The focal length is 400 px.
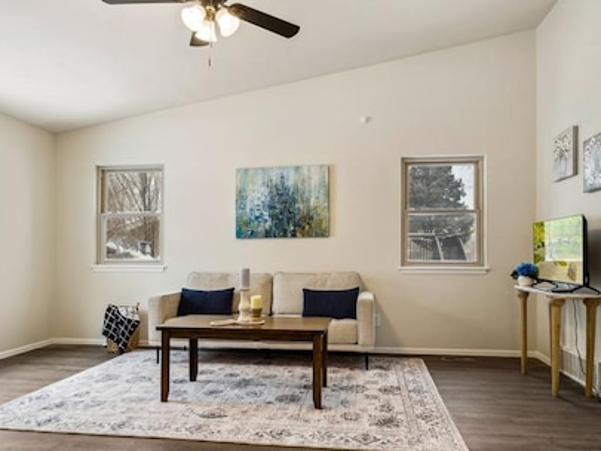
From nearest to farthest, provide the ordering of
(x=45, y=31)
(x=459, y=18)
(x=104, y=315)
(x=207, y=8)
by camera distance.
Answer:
(x=207, y=8) → (x=45, y=31) → (x=459, y=18) → (x=104, y=315)

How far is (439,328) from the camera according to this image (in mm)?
4283

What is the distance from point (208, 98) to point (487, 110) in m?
3.10

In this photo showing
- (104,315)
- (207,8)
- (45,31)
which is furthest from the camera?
(104,315)

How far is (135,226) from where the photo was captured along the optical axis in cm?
494

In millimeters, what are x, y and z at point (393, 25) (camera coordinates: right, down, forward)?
(859, -1821, 3794)

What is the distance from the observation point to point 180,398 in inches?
117

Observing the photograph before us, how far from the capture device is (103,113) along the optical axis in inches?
184

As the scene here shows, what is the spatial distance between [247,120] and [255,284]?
1.88 m

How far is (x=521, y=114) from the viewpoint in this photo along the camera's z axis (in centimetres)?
432

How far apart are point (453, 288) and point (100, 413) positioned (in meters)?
3.46

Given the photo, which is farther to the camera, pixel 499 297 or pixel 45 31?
pixel 499 297

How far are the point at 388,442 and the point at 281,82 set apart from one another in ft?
12.4

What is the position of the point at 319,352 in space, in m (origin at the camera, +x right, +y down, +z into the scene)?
(0.14, 0.89, 2.79)

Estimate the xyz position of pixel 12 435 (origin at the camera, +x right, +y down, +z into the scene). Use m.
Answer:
(-1.73, 1.26, 2.38)

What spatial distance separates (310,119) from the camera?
4634mm

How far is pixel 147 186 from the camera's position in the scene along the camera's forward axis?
4954 millimetres

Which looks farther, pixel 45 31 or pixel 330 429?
pixel 45 31

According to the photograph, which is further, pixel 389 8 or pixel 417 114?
pixel 417 114

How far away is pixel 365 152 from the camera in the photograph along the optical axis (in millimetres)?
4531

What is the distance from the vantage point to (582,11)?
346 cm

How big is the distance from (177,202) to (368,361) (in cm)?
281

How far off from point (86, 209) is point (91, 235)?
0.32 m
